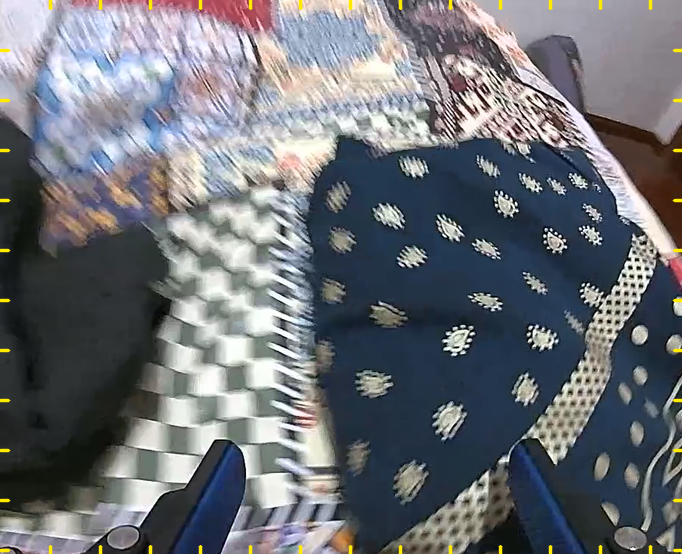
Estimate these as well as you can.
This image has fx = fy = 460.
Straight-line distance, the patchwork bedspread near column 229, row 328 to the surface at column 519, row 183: 6.3 inches.
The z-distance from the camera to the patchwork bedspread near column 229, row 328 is 9.1 inches.
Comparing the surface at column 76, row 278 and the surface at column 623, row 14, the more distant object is the surface at column 623, row 14.
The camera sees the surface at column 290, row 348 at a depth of 8.8 inches.
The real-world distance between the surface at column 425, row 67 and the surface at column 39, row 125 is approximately 14.9 inches.
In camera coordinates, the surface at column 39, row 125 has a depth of 12.6 inches.
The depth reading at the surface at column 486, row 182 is 7.3 inches.
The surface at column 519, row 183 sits 7.4 inches from the camera.
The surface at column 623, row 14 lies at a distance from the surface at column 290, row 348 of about 71.8 inches.
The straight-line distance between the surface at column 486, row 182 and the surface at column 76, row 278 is 7.9 inches.
